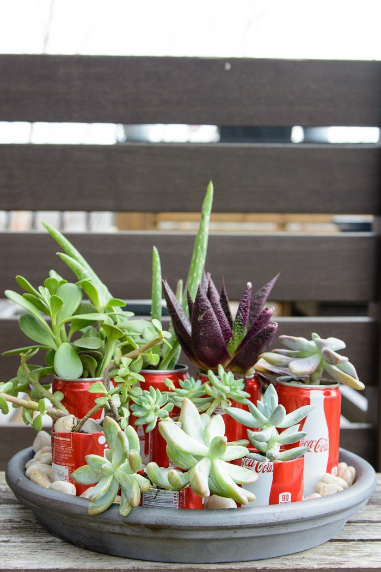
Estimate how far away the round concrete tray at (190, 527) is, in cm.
112.0
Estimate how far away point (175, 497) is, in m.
1.14
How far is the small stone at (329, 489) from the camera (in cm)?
132.9
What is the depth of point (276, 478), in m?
1.19
